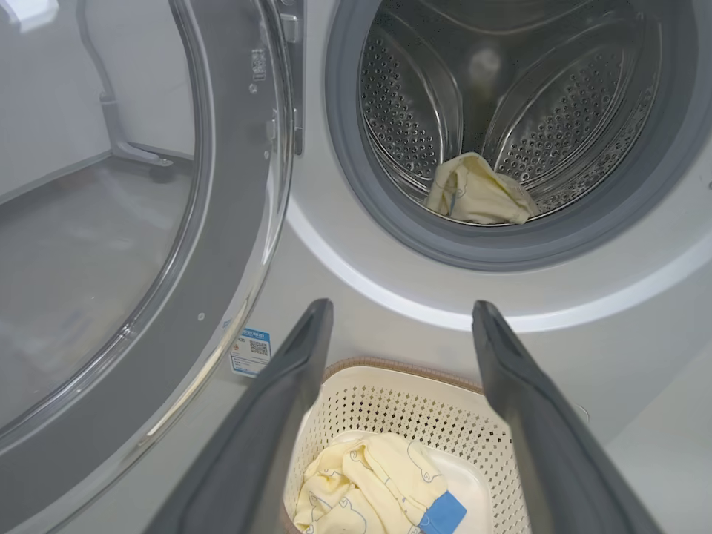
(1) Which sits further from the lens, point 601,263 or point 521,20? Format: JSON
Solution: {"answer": "point 521,20"}
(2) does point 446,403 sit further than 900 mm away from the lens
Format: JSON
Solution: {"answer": false}
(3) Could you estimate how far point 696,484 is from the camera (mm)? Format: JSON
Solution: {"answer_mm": 505}
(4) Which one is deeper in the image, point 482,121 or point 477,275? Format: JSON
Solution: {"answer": "point 482,121"}
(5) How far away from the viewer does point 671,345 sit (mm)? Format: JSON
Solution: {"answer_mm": 369}
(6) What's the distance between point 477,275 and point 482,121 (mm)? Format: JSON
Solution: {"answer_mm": 361}
